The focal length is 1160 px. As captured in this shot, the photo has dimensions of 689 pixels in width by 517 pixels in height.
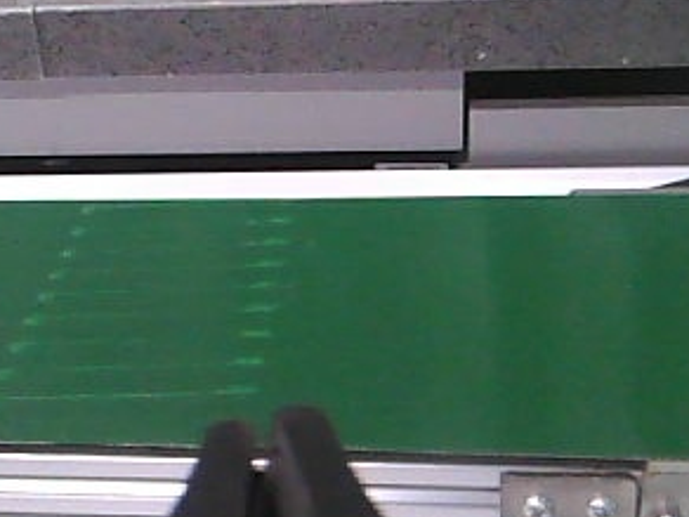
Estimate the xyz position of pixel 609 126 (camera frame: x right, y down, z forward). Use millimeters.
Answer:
(137, -69, 611)

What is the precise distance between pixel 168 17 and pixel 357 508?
0.515m

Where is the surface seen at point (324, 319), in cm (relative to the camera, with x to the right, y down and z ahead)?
(-0.6, 1.9, 36.4)

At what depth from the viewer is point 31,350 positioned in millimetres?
354

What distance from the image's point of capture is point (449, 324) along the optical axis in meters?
0.360

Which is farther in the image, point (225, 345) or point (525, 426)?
point (225, 345)

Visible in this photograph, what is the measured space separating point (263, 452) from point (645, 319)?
264mm

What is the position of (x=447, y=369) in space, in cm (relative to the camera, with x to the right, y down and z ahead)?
(2.9, 3.1, 33.8)

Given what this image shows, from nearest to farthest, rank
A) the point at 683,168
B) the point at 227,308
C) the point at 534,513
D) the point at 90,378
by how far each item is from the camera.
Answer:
the point at 534,513 → the point at 90,378 → the point at 227,308 → the point at 683,168

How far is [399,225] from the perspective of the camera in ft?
1.365

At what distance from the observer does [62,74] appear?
59.9 cm

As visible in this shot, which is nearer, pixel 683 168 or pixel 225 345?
pixel 225 345

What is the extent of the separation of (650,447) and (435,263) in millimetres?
109

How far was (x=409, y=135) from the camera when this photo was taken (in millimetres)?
621

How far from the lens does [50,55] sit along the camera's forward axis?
594mm

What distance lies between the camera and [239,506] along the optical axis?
9.4cm

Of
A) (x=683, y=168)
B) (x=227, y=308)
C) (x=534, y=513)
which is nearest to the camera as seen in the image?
(x=534, y=513)

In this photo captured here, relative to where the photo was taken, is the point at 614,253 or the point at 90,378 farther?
the point at 614,253

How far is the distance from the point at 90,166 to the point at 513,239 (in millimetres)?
315

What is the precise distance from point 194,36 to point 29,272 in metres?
0.225

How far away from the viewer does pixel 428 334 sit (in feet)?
1.165

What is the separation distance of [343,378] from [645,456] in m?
0.084

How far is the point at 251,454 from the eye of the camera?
0.341 feet
